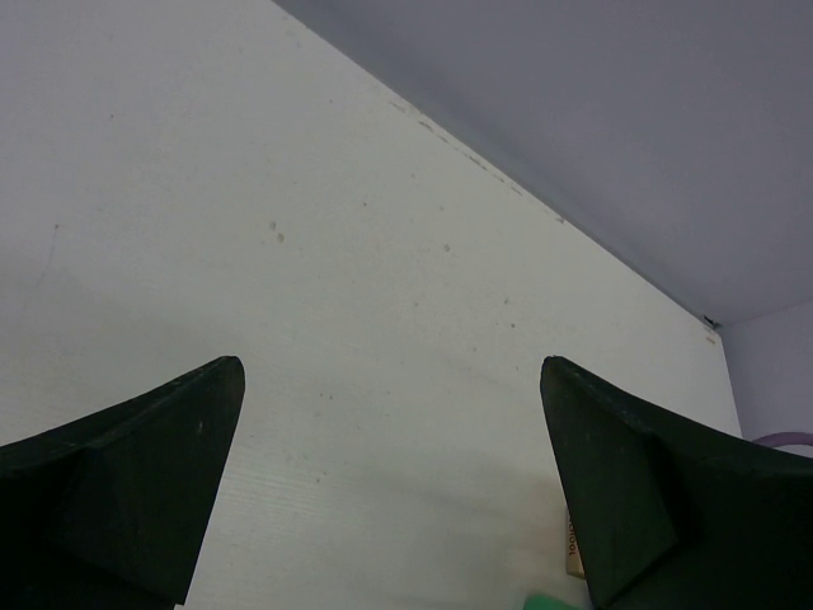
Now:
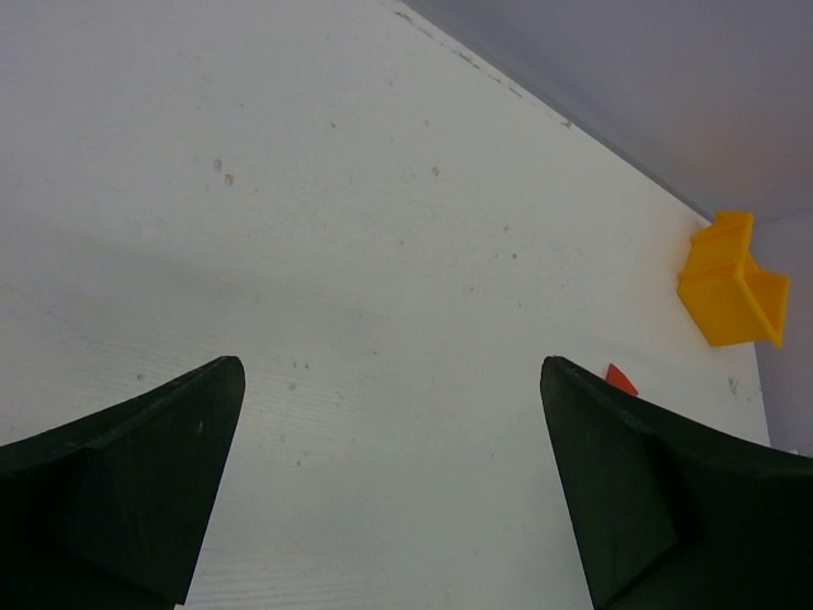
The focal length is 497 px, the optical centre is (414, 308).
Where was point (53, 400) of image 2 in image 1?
[127, 397]
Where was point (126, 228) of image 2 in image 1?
[198, 267]
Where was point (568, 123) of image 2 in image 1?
[561, 219]
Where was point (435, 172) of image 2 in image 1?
[446, 248]
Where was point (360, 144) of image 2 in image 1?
[386, 220]
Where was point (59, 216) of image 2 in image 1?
[149, 253]
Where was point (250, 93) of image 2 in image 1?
[302, 174]
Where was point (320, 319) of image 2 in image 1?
[345, 359]
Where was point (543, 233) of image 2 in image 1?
[538, 308]
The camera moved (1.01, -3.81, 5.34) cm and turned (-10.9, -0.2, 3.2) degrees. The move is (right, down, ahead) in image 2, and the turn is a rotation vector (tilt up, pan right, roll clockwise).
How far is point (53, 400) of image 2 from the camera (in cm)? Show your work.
Match in image 1: (127, 397)
Lens distortion: small
Without the rotation = (127, 397) rotated by (10.9, 0.2, -3.2) degrees = (137, 317)
Shift in x = 137 - 53 = 84 px
Pixels from centre = 137 - 414 = -277 px
Depth = (focal length × move right - pixels from centre × move ahead) / shift = (497 × 1.01 - (-277) × 5.34) / 84 = (501.97 - (-1479.18)) / 84 = 1981.15 / 84 = 23.6 cm
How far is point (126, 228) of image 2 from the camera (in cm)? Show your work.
Match in image 1: (198, 267)
Lens distortion: small
Without the rotation = (198, 267) rotated by (10.9, 0.2, -3.2) degrees = (188, 182)
Shift in x = 188 - 126 = 62 px
Pixels from centre = 188 - 414 = -226 px
Depth = (focal length × move right - pixels from centre × move ahead) / shift = (497 × 1.01 - (-226) × 5.34) / 62 = (501.97 - (-1206.84)) / 62 = 1708.81 / 62 = 27.6 cm
